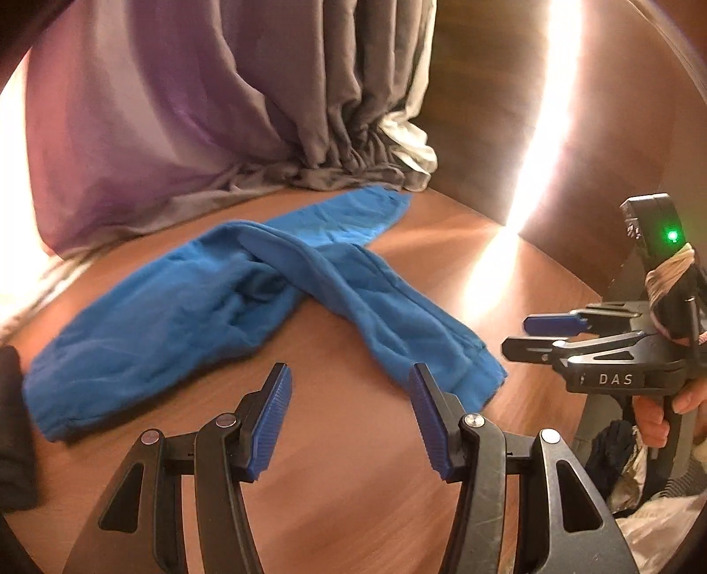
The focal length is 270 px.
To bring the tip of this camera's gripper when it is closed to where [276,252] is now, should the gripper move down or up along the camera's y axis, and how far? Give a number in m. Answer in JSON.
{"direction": "up", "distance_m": 0.082}

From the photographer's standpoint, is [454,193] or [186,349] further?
[454,193]

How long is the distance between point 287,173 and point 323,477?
1.675ft

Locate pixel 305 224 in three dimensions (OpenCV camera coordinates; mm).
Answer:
(-69, -112, 407)

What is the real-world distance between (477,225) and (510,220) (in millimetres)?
82

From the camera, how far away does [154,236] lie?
1.222 ft

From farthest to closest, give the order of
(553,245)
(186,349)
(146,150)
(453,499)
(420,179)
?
(420,179)
(553,245)
(146,150)
(186,349)
(453,499)

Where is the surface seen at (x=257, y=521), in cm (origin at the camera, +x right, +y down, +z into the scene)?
(-6.8, 16.5, 14.2)

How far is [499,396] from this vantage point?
0.769ft

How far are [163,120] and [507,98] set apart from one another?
24.10 inches

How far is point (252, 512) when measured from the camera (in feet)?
0.481

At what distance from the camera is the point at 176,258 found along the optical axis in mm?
291

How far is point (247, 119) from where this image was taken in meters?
0.363

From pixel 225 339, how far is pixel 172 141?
34.8cm

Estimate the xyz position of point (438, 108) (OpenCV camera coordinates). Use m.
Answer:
(0.195, -0.419, 0.479)

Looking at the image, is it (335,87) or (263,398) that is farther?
(335,87)

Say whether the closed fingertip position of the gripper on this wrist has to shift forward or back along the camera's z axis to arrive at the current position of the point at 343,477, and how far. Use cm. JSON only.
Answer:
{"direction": "forward", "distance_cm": 4.7}

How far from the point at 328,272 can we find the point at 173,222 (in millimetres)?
338

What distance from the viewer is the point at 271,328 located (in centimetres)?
25.4

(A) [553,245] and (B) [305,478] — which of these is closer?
(B) [305,478]

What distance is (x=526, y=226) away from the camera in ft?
1.524

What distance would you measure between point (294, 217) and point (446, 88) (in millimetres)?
438

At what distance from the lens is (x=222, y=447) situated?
6.2 cm

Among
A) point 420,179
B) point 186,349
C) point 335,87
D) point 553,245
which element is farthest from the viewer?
point 420,179

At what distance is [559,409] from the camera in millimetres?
220

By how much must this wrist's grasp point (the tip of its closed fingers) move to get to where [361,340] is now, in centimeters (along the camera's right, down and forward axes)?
(1.1, 0.9, 14.2)

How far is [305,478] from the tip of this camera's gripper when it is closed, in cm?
11.7
